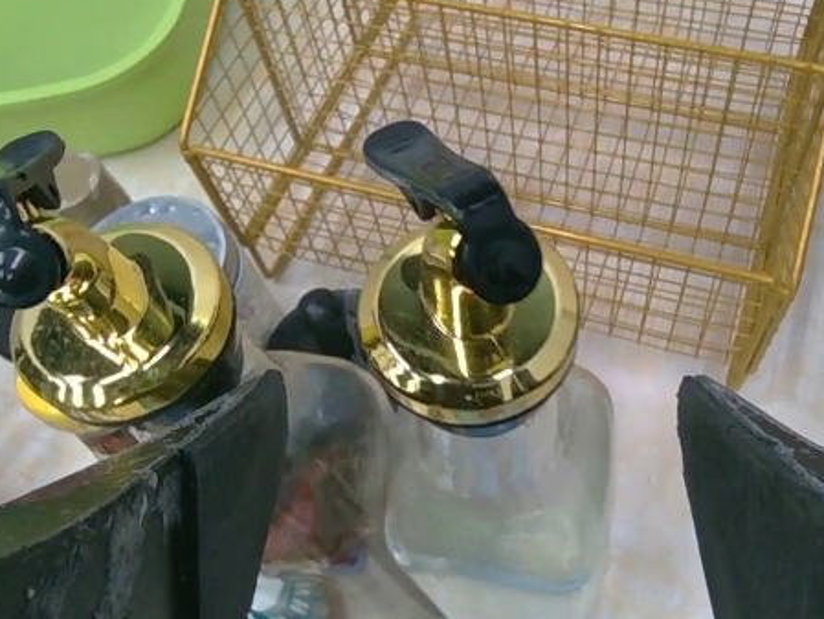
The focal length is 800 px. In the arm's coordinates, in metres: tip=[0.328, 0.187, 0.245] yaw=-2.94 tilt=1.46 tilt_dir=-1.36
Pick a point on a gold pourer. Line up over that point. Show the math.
Gold pourer: at (465, 318)
Spot straight below the gripper: (480, 395)
Error right in the picture ~ 0.002 m
Error up in the picture ~ -0.006 m, after correcting for the viewing angle (in raw pixels, the point is above the landing spot)
Picture right, in the arm's axes = (cos(yaw), sin(yaw)) = (cos(-2.94), sin(-2.94)) = (-0.980, -0.200)
Picture up, in the arm's axes = (-sin(yaw), cos(yaw)) = (0.200, -0.980)
Move = error right * picture right + error up * picture up = 0.002 * (-0.980, -0.200) + (-0.006) * (0.200, -0.980) = (-0.003, 0.005) m
Goal = tip + move = (0.328, 0.187) + (-0.003, 0.005) = (0.325, 0.192) m
Distance to move = sqrt((-0.003)**2 + 0.005**2) = 0.006 m
Lined up before moving (within 0.02 m)? 0.006 < 0.02, so yes
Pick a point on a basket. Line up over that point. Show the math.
Basket: at (579, 0)
Spot straight below the gripper: (480, 395)
Error right in the picture ~ 0.043 m
Error up in the picture ~ 0.391 m
Picture right, in the arm's axes = (cos(yaw), sin(yaw)) = (cos(-2.94), sin(-2.94)) = (-0.980, -0.200)
Picture up, in the arm's axes = (-sin(yaw), cos(yaw)) = (0.200, -0.980)
Move = error right * picture right + error up * picture up = 0.043 * (-0.980, -0.200) + 0.391 * (0.200, -0.980) = (0.036, -0.392) m
Goal = tip + move = (0.328, 0.187) + (0.036, -0.392) = (0.364, -0.205) m
Distance to move = sqrt(0.036**2 + (-0.392)**2) = 0.394 m
Lined up before moving (within 0.02 m)? 0.394 >= 0.02, so no
